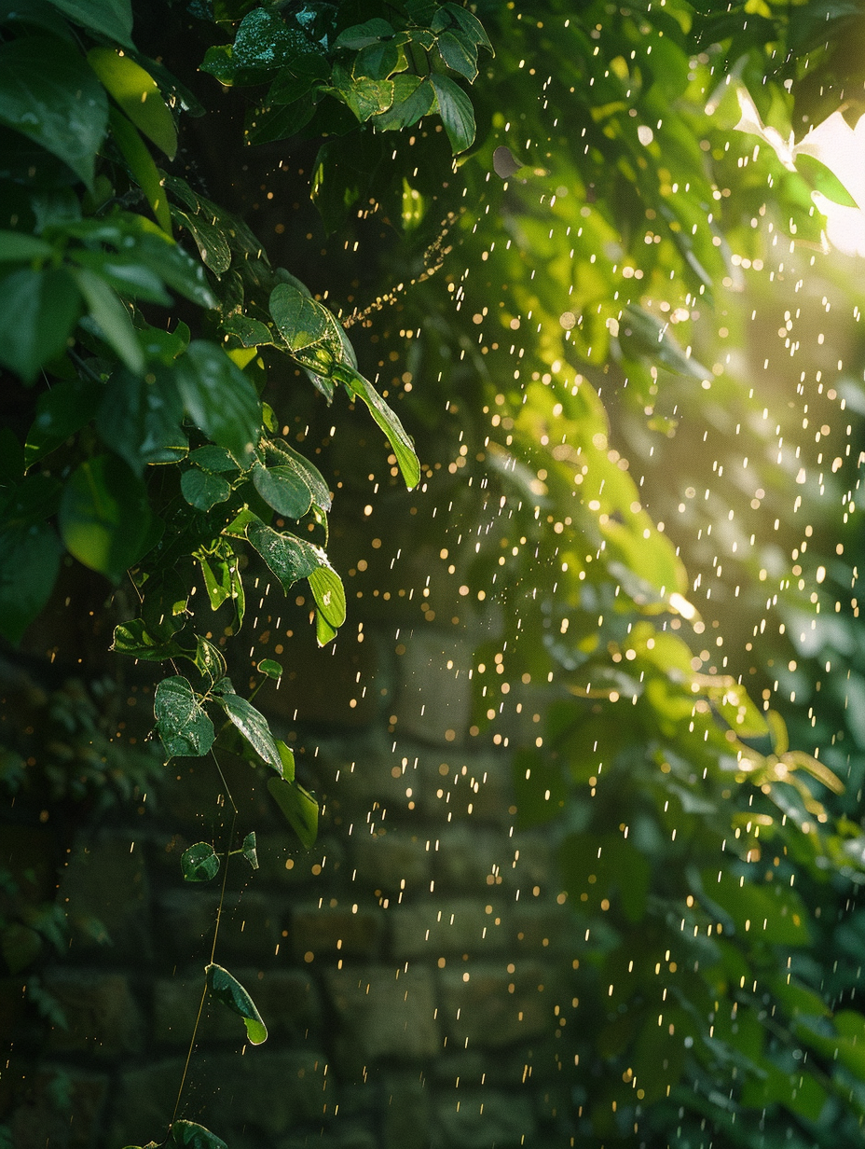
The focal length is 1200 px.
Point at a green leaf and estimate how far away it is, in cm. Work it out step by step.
Pixel: (104, 516)
Edge pixels: (98, 455), (114, 582)
Size in the image = √((114 - 98)² + (582 - 455)²) = 128 px
Real size ≈ 7.7 cm
Distance = focal length · real size / size in the image = 1200 · 7.7 / 128 = 72.2 cm
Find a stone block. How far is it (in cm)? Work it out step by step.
Pixel: (107, 897)
Edge pixels: (97, 837), (118, 960)
Size in the image = √((118 - 97)² + (960 - 837)²) = 125 px
Real size ≈ 17.5 cm
Distance = focal length · real size / size in the image = 1200 · 17.5 / 125 = 168.0 cm
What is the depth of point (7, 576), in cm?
75.0
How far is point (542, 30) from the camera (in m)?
1.594
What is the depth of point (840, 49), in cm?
141.2
